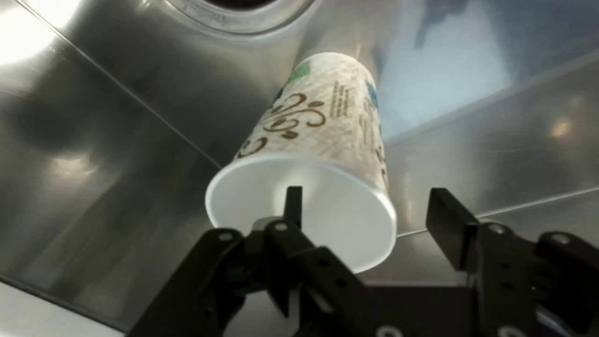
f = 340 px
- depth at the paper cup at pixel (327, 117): 159 mm
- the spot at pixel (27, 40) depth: 225 mm
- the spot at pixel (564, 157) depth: 246 mm
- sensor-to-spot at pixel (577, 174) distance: 253 mm
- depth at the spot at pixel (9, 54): 217 mm
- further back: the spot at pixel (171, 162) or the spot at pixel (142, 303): the spot at pixel (171, 162)
